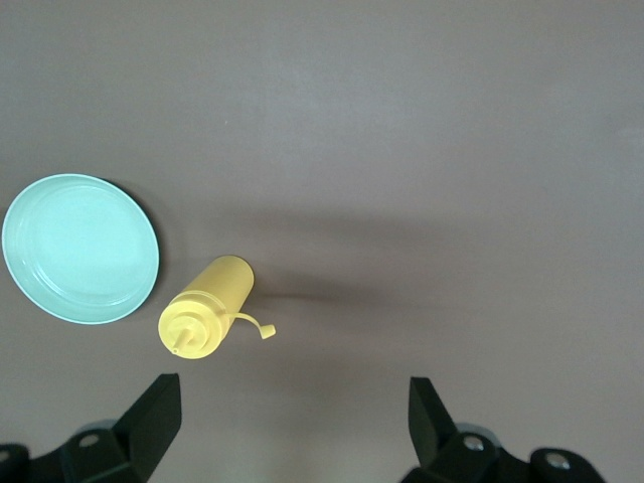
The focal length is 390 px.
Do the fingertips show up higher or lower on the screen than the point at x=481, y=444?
Higher

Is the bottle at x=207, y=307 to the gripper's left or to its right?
Left

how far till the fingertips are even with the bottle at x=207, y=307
20.2cm

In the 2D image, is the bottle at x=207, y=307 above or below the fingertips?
Above

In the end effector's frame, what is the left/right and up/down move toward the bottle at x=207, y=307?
9.7cm left, then 2.4cm down

